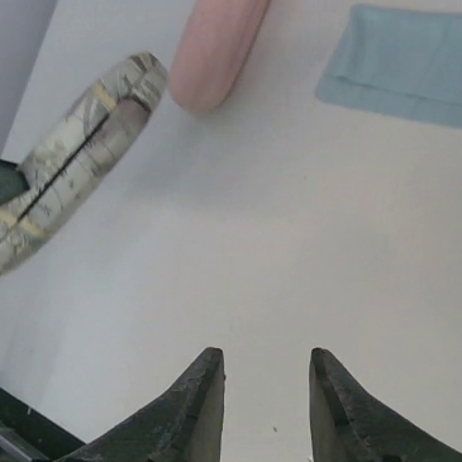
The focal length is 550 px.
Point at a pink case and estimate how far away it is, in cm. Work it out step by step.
Location: (201, 82)
Opposite edges: (183, 32), (245, 57)
Size in the image = sqrt((245 - 183)^2 + (57 - 32)^2) = 67 px
Real size: about 6.0 cm
Distance from the camera = focal length * real size / size in the image = 550 * 6.0 / 67 = 49.3 cm
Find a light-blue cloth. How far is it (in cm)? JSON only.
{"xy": [418, 61], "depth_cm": 36.8}
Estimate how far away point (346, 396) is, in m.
0.105
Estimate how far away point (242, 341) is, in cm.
39.9
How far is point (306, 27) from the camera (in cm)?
44.1
